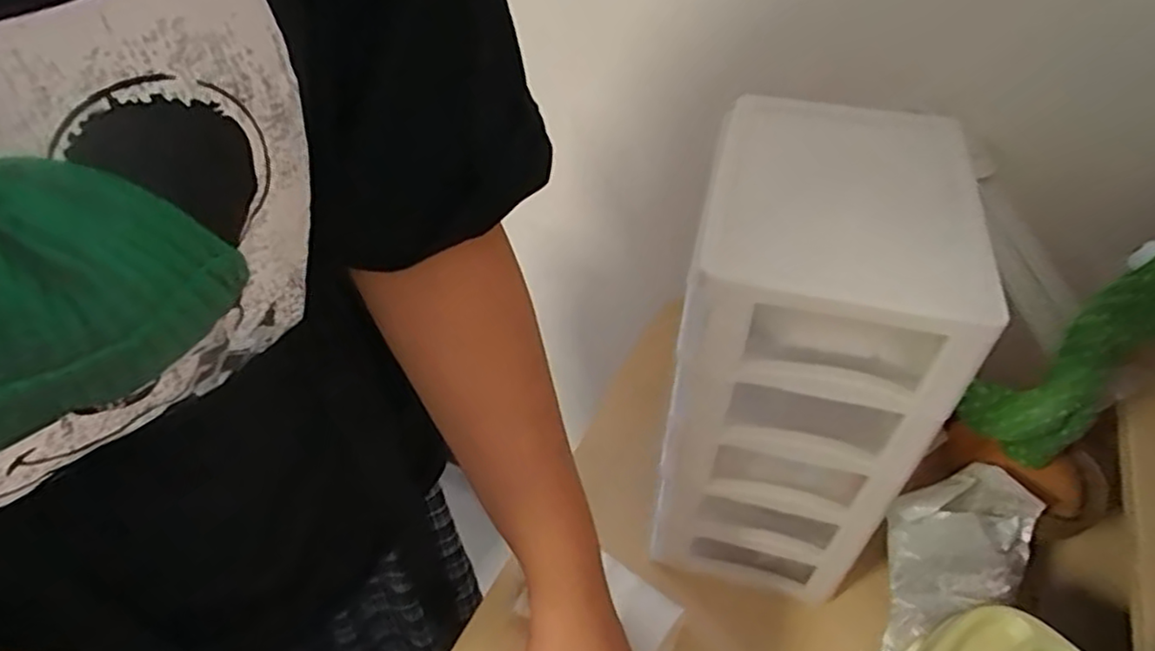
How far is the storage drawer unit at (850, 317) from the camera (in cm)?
49.0
